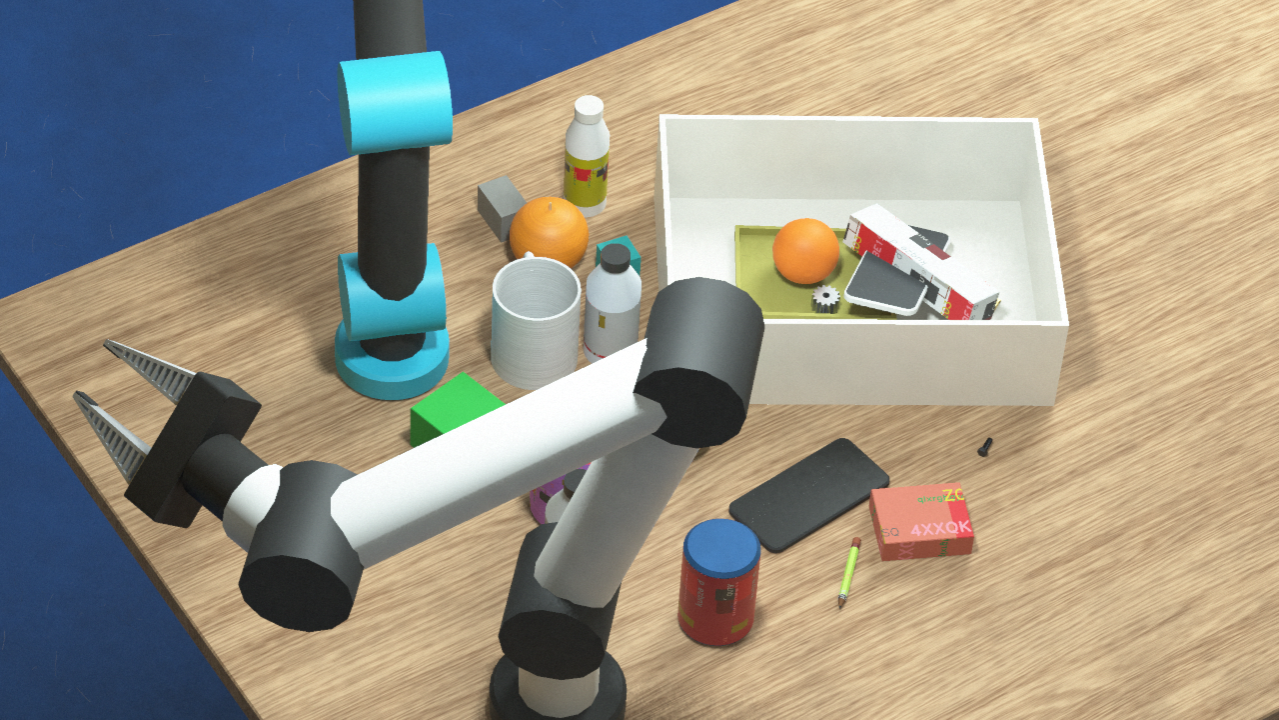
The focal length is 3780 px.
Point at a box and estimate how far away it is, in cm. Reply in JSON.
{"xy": [920, 521], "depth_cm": 372.3}
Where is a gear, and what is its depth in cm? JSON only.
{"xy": [825, 300], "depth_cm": 392.8}
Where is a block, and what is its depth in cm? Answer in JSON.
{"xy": [499, 205], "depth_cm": 398.2}
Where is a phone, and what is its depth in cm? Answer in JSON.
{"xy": [808, 495], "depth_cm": 376.6}
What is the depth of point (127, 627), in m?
4.490
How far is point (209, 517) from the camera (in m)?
3.722
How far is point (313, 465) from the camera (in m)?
3.196
